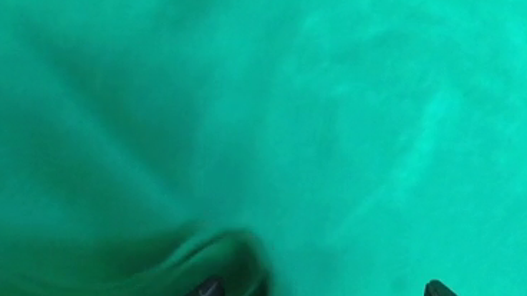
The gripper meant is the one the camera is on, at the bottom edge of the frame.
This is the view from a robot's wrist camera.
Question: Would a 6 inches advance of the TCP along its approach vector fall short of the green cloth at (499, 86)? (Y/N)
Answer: N.

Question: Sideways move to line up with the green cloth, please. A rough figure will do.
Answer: Right by 3 inches.

